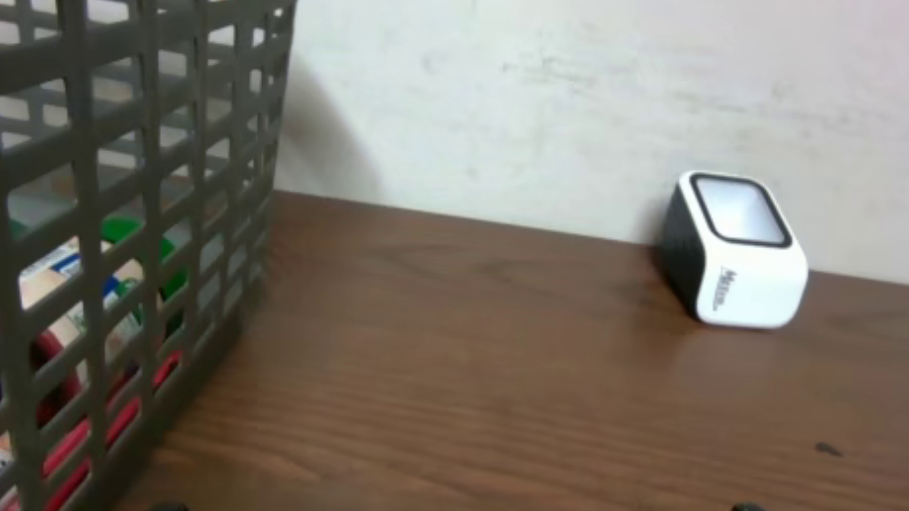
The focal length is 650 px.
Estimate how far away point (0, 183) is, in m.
0.157
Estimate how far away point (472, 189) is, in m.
0.609
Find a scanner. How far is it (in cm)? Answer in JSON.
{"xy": [739, 248], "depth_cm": 48.7}
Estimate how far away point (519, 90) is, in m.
0.558
